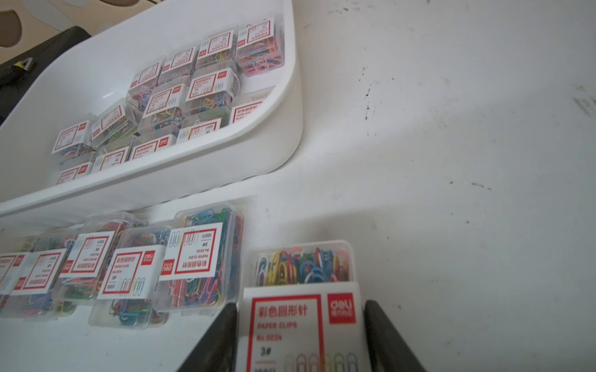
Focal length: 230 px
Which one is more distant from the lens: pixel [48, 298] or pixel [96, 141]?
Farther: pixel [96, 141]
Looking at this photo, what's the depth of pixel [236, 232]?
Close to 17.7 cm.
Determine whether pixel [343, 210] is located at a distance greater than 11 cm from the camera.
Yes.
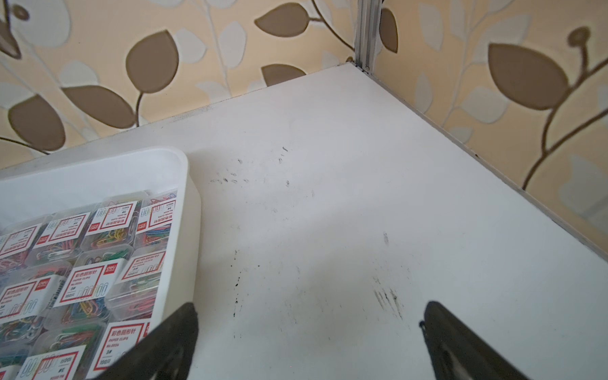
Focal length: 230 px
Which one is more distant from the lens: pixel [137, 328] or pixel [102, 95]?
Farther: pixel [102, 95]
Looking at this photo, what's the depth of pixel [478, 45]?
Close to 32.1 cm.
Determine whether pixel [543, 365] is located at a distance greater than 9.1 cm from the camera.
Yes.
